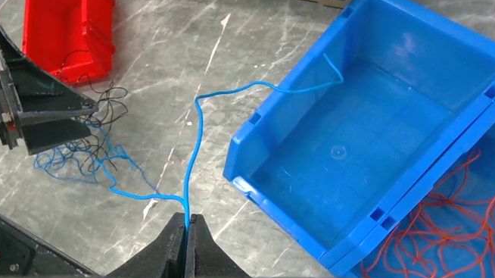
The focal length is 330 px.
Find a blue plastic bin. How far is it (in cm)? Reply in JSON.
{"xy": [334, 148], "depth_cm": 40.2}
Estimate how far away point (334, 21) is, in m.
0.318
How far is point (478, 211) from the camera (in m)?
0.341
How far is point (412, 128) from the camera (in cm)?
37.6
